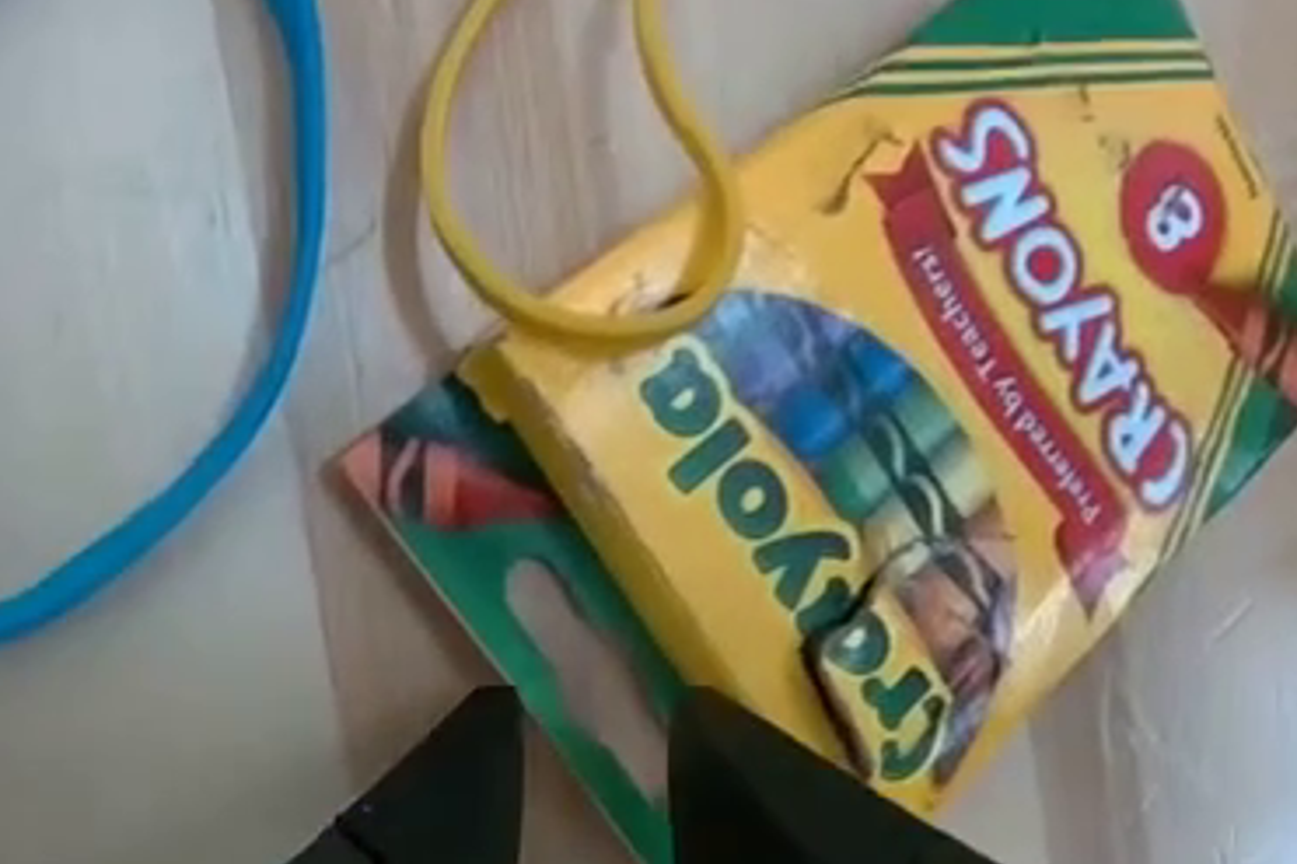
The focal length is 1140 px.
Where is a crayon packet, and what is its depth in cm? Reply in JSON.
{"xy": [886, 480], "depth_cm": 11.1}
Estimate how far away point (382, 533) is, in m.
0.108
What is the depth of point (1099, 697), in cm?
14.7
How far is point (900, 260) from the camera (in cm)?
11.3
